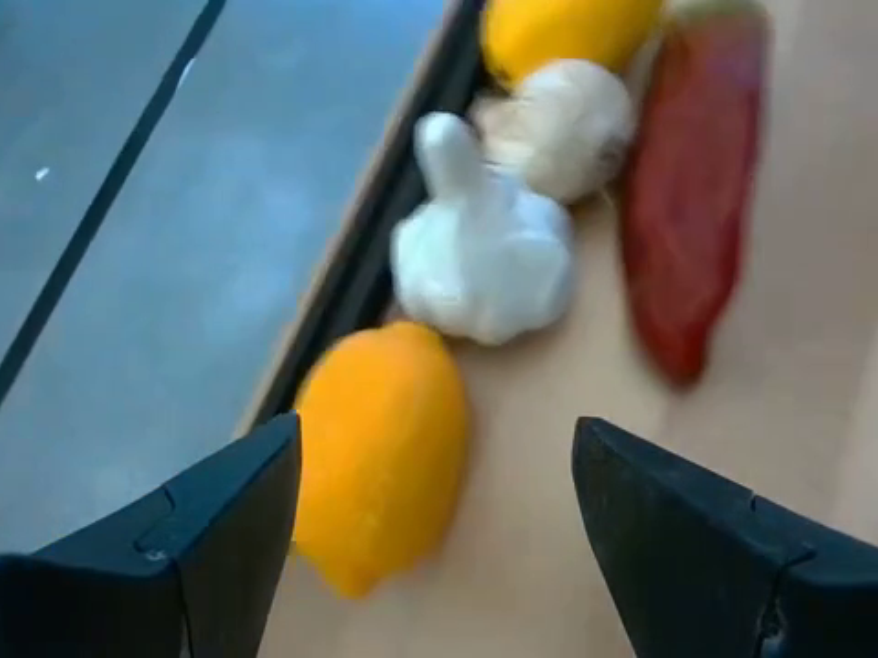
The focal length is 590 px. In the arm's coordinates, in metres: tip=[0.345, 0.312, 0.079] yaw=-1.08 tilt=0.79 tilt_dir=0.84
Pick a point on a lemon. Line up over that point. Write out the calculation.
Lemon: pixel (370, 459)
Spot straight below the gripper: (511, 491)
Offset right in the image ≈ -0.029 m
Offset up in the image ≈ 0.004 m
Image right, in the arm's axes = (cos(yaw), sin(yaw)) = (cos(-1.08), sin(-1.08)) = (0.471, -0.882)
Image up, in the arm's axes = (-sin(yaw), cos(yaw)) = (0.882, 0.471)
Move = offset right · image right + offset up · image up = -0.029 · (0.471, -0.882) + 0.004 · (0.882, 0.471) = (-0.010, 0.027) m
Goal = tip + move = (0.345, 0.312) + (-0.010, 0.027) = (0.335, 0.339) m
Length of the move = √((-0.010)² + 0.027²) = 0.029 m
Already lined up (within 0.02 m)? 0.029 ≥ 0.02, so no
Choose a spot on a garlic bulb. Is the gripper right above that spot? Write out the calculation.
Garlic bulb: pixel (489, 258)
Spot straight below the gripper: (511, 491)
Offset right in the image ≈ 0.005 m (measured in the arm's xy plane; from this camera angle, the point appears left of the landing spot)
Offset up in the image ≈ 0.060 m
Image right, in the arm's axes = (cos(yaw), sin(yaw)) = (cos(-1.08), sin(-1.08)) = (0.471, -0.882)
Image up, in the arm's axes = (-sin(yaw), cos(yaw)) = (0.882, 0.471)
Move = offset right · image right + offset up · image up = 0.005 · (0.471, -0.882) + 0.060 · (0.882, 0.471) = (0.055, 0.024) m
Goal = tip + move = (0.345, 0.312) + (0.055, 0.024) = (0.400, 0.336) m
Length of the move = √(0.055² + 0.024²) = 0.060 m
Lined up (within 0.02 m)? 0.060 ≥ 0.02, so no
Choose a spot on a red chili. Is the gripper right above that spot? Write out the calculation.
Red chili: pixel (690, 191)
Spot straight below the gripper: (511, 491)
Offset right in the image ≈ 0.062 m
Offset up in the image ≈ 0.080 m
Image right, in the arm's axes = (cos(yaw), sin(yaw)) = (cos(-1.08), sin(-1.08)) = (0.471, -0.882)
Image up, in the arm's axes = (-sin(yaw), cos(yaw)) = (0.882, 0.471)
Move = offset right · image right + offset up · image up = 0.062 · (0.471, -0.882) + 0.080 · (0.882, 0.471) = (0.100, -0.017) m
Goal = tip + move = (0.345, 0.312) + (0.100, -0.017) = (0.445, 0.295) m
Length of the move = √(0.100² + (-0.017)²) = 0.101 m
Lined up (within 0.02 m)? 0.101 ≥ 0.02, so no
